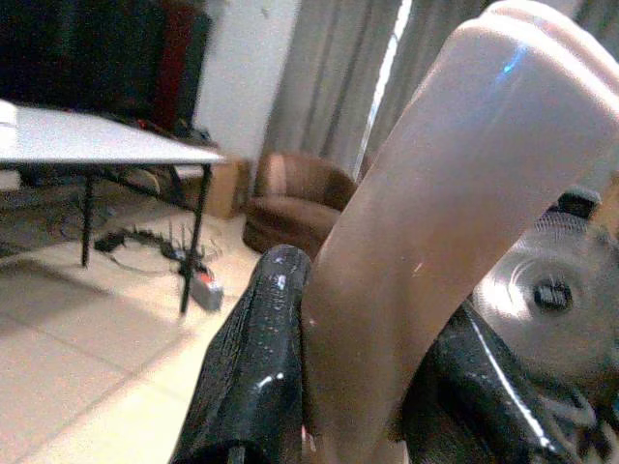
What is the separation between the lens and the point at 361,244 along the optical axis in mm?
61

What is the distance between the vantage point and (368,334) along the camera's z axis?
6.0cm

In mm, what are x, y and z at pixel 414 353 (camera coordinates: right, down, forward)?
(16, 20, 60)

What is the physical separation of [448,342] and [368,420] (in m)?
0.020

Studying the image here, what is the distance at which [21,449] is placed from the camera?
0.847 m

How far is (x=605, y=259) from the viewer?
3.193ft

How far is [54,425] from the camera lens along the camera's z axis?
0.911 meters

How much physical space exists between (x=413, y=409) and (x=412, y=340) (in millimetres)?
12

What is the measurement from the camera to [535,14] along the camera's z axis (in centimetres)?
6.4

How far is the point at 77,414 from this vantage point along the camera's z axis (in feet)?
3.119

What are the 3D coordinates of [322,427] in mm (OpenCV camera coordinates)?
(3, 36, 69)

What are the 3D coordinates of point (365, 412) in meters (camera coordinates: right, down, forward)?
(0.009, 0.031, 0.065)

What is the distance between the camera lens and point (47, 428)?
0.900 m

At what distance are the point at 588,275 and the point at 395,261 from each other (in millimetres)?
1157

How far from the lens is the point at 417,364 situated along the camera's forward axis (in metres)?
0.061

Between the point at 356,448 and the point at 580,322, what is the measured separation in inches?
44.64
